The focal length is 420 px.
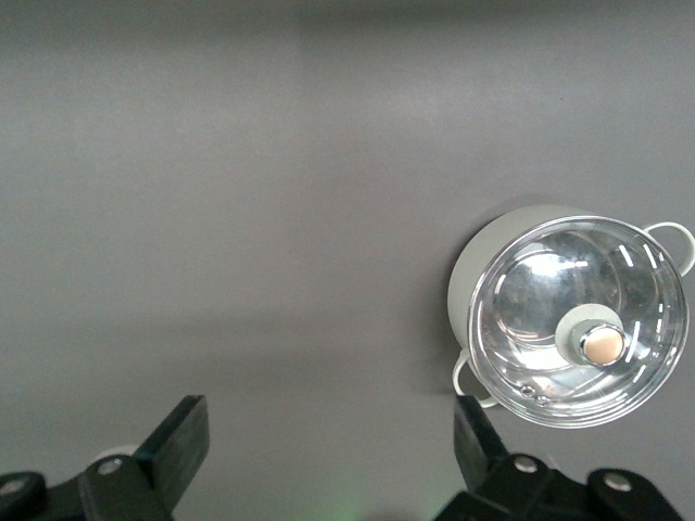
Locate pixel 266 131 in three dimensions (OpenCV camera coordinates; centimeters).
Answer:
(-11.3, -17.5, 56.3)

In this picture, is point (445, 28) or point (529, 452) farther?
point (529, 452)

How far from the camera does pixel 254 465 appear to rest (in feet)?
2.154

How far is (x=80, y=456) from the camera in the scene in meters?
0.662

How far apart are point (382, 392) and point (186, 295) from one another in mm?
322

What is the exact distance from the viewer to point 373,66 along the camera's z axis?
545 mm

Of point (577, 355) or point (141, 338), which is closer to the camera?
point (577, 355)

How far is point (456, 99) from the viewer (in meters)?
0.549

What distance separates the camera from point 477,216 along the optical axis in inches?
22.67

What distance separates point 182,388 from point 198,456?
54.6cm

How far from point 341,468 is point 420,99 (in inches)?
21.90

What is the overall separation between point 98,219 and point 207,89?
242mm

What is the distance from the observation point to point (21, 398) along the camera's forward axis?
64.6cm

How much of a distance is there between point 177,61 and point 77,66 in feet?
0.445

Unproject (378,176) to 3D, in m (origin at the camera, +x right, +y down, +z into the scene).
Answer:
(0.038, -0.116, 0.570)

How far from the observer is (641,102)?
542mm

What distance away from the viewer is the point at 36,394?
0.645 meters

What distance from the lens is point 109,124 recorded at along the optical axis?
1.861ft

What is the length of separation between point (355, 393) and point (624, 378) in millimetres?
350

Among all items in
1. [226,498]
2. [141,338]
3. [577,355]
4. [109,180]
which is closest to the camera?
[577,355]

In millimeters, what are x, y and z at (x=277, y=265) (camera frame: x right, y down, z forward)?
(-103, 5, 596)

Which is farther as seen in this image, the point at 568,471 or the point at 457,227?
the point at 568,471

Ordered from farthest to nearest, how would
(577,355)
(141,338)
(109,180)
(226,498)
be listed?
1. (226,498)
2. (141,338)
3. (109,180)
4. (577,355)
